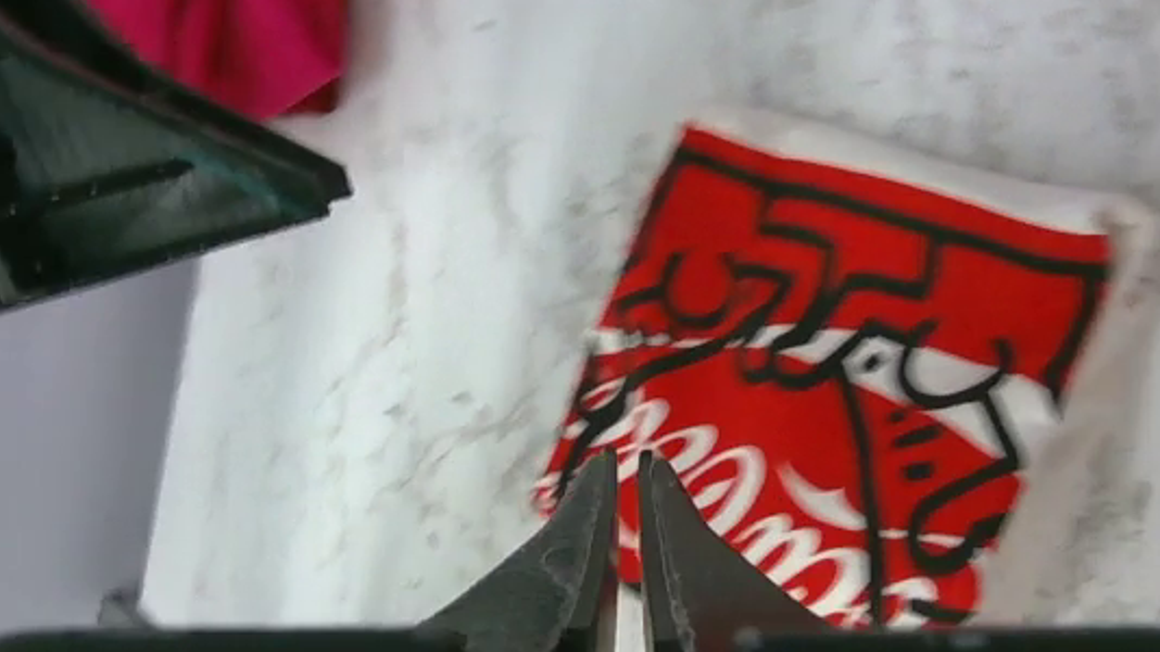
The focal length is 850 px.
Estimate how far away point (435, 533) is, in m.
0.508
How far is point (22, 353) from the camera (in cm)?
68.4
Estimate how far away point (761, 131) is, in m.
0.370
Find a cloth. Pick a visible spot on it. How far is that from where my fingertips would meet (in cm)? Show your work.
Where the fingertips would meet: pixel (627, 477), depth: about 14.9 cm
Cloth: pixel (863, 335), depth: about 31.8 cm
Ahead = object depth - fingertip depth = 31.8 - 14.9 = 16.9 cm
Right of the fingertips: about 8.6 cm
Down from the fingertips: about -2.9 cm
Total distance = sqrt(ahead^2 + right^2 + down^2) = sqrt(16.9^2 + 8.6^2 + (-2.9)^2) = 19.2 cm
